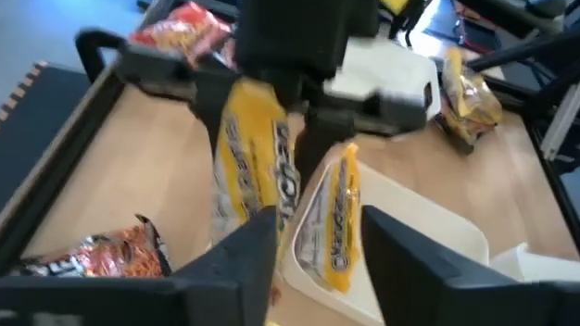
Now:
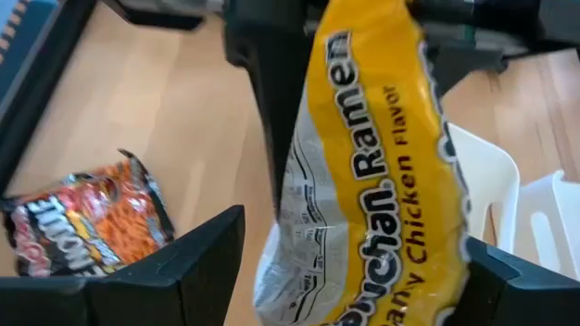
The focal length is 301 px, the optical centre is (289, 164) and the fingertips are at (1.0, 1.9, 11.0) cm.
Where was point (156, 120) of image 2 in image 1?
[168, 189]
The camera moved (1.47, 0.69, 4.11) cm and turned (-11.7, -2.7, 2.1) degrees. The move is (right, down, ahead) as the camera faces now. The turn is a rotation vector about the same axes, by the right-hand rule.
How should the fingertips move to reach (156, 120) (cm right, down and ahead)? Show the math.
Same point in image 1: (168, 189)
Lens distortion: small
Corrected for the turn = (168, 189) rotated by (11.7, 2.7, -2.1) degrees = (184, 132)
Disparity in x = 184 − 156 = 28 px
Pixels from centre = 184 − 289 = -105 px
Depth = (focal length × move right − pixels from centre × move ahead) ÷ disparity = (301 × 1.47 − (-105) × 4.11) ÷ 28 = (442.47 − (-431.55)) ÷ 28 = 874.02 ÷ 28 = 31.2 cm
Right of the camera ≈ -14.0 cm
Down from the camera ≈ -4.5 cm
Offset = (right, down, depth) − fingertips = (-14.0, -4.5, 31.2) − (1.0, 1.9, 11.0) = (-15.0, -6.4, 20.2) cm
Is that point where the fingertips would close? no
